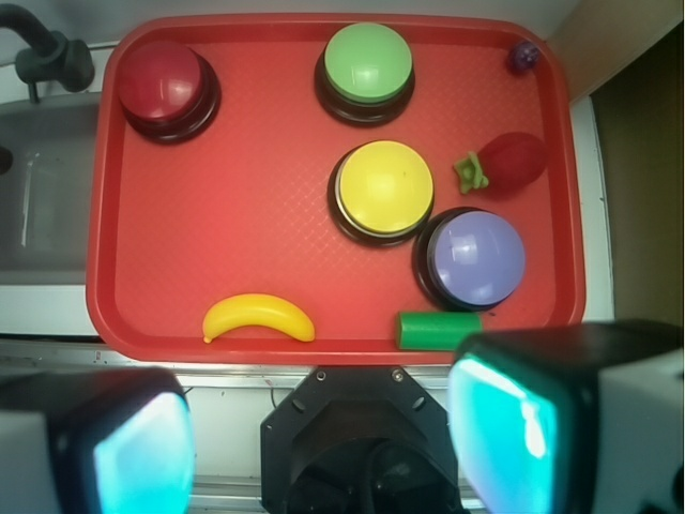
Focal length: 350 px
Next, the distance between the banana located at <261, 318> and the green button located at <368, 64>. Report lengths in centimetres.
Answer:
21.4 centimetres
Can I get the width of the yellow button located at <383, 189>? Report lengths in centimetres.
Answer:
7.0 centimetres
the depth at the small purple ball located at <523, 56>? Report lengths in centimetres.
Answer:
29.1 centimetres
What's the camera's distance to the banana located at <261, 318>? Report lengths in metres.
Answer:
0.265 metres
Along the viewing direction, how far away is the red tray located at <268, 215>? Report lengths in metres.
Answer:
0.295 metres
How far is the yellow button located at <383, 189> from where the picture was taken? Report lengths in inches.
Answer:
10.2 inches
